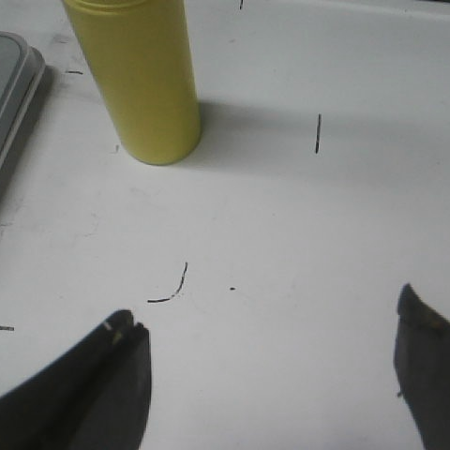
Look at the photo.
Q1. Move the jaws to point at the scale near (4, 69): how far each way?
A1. left by 19.2 cm, then up by 5.0 cm

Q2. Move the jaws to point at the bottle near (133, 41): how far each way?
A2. left by 7.0 cm, then up by 7.0 cm

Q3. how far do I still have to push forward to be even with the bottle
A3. 16.0 cm

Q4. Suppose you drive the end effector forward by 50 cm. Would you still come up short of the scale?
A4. no

